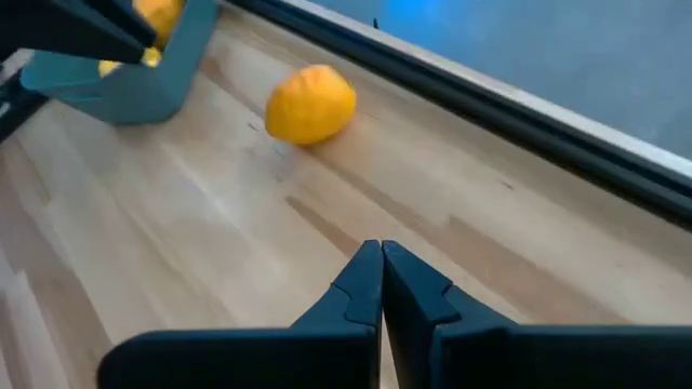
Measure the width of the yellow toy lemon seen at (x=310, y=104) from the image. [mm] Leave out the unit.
74

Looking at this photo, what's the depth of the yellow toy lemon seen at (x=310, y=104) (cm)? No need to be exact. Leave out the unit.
27

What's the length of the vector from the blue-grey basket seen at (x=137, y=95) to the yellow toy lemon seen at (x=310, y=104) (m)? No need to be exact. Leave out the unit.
0.19

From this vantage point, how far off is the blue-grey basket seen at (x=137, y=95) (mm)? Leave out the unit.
336

